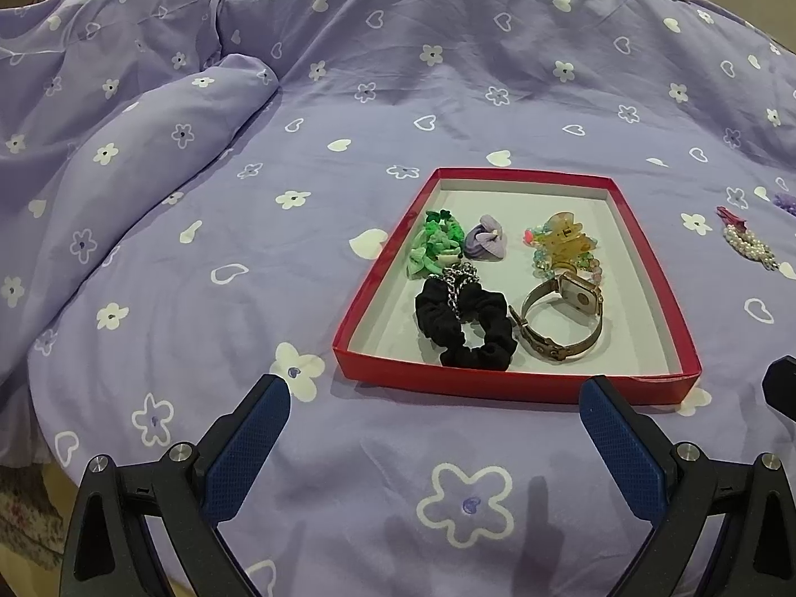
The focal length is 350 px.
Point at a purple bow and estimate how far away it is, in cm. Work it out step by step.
Pixel: (486, 240)
Endpoints: (465, 236), (505, 236)
Size in pixels = 505 − 465 = 40 px
Real size ≈ 3.5 cm
Distance from the camera = focal length × real size / size in pixels = 350 × 3.5 / 40 = 30.6 cm
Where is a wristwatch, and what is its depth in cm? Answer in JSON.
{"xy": [577, 291], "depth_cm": 22.6}
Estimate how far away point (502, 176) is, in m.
0.394
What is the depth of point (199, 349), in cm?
22.3
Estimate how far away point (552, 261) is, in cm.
27.7
